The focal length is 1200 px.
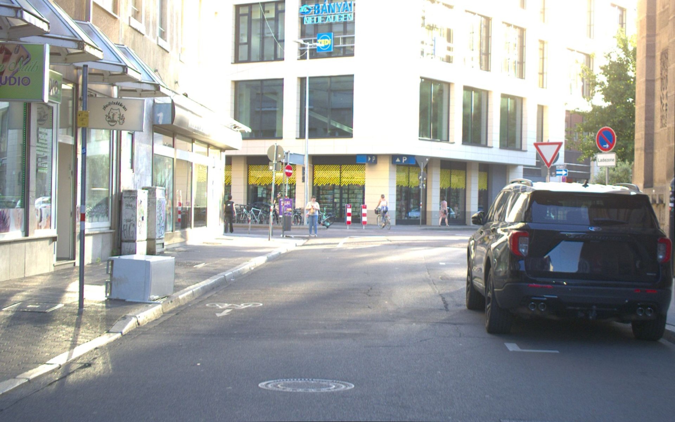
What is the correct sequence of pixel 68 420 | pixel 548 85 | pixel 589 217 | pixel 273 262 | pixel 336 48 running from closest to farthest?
1. pixel 68 420
2. pixel 589 217
3. pixel 273 262
4. pixel 336 48
5. pixel 548 85

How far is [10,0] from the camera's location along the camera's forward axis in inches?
562

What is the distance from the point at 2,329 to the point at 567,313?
6.19 meters

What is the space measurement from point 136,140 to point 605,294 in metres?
15.5

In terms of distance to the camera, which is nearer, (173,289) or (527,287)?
(527,287)

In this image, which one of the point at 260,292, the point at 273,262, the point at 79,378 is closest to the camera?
the point at 79,378

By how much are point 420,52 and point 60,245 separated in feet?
148

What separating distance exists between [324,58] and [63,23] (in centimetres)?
4943

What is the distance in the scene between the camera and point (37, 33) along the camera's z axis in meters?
16.0

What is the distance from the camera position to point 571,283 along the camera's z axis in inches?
494

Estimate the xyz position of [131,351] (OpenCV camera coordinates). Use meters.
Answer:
(-2.03, 1.43, 11.99)

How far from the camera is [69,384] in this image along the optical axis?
10030 millimetres

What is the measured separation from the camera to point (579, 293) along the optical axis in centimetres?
1255

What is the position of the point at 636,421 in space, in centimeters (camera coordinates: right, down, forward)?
(212, 150, 848)

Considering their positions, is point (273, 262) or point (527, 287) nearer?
point (527, 287)

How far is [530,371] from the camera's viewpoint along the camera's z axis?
10610 millimetres

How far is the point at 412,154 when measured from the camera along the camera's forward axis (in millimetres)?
64965

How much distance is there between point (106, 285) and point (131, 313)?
358 cm

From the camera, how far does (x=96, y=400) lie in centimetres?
911

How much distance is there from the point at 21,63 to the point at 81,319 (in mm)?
4325

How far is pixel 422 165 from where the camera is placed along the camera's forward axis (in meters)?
67.7

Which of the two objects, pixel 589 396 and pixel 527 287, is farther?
pixel 527 287

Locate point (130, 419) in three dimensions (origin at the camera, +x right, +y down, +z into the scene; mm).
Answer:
(-1429, 1475, 8401)
